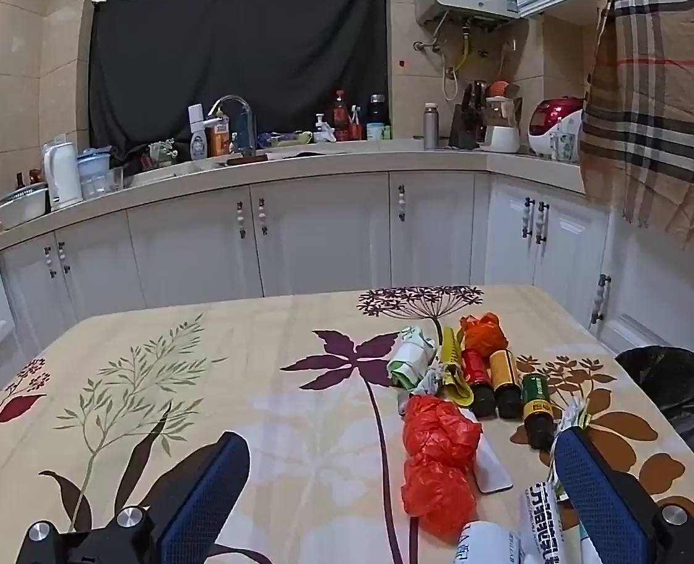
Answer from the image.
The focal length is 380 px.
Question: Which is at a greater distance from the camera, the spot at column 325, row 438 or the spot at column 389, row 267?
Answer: The spot at column 389, row 267

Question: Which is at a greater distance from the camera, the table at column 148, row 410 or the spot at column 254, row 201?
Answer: The spot at column 254, row 201

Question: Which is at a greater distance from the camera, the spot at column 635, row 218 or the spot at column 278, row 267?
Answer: The spot at column 278, row 267

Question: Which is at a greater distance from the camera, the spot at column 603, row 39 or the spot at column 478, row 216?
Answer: The spot at column 478, row 216

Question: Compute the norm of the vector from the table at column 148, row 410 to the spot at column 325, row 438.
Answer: About 7.1 inches

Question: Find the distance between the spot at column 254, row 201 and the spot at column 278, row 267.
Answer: About 9.2 inches

